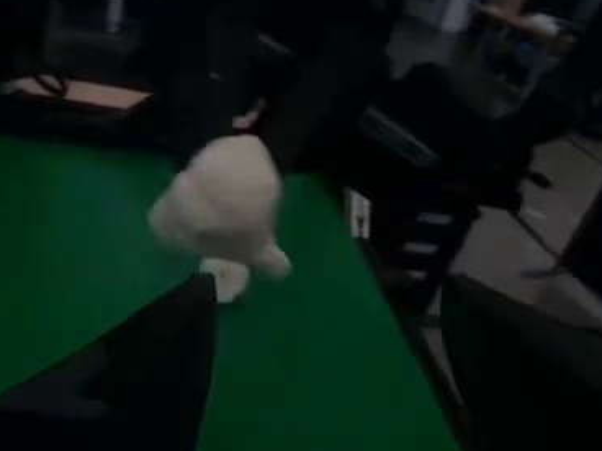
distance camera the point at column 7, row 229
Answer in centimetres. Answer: 38.8 centimetres
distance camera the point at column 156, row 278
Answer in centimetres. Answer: 39.1 centimetres
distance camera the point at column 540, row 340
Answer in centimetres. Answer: 7.7 centimetres
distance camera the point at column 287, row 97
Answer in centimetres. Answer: 17.1 centimetres
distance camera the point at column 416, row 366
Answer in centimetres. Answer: 39.1 centimetres
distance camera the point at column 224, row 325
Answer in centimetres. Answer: 37.0 centimetres
